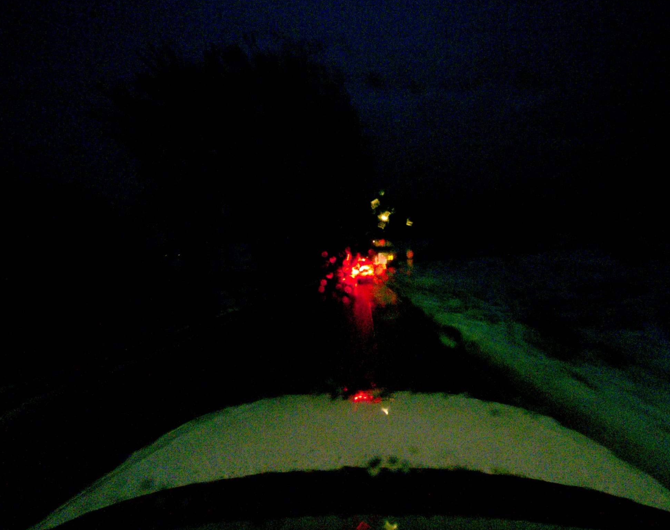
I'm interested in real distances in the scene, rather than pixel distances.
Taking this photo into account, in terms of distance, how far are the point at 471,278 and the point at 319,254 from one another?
85.9 ft

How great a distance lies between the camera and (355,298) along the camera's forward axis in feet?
48.0

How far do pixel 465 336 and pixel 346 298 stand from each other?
8.69 meters

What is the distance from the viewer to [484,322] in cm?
739

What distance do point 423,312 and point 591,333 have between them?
3967 mm

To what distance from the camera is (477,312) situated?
934cm

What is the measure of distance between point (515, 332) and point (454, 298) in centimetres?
774

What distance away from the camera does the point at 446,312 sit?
8.92m

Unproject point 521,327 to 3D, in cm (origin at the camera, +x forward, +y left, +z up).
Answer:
(686, -402, -132)

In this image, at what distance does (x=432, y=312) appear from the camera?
31.4 feet

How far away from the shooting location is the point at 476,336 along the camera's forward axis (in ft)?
19.8

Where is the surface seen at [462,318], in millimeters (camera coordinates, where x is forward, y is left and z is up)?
(8022, -3173, -1310)

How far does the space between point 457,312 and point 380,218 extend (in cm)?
4166

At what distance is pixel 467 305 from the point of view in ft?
36.7

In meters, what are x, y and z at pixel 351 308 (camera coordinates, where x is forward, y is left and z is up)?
(11.11, -0.57, -1.43)

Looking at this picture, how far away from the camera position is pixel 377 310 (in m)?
10.5

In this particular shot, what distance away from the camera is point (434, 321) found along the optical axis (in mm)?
8068
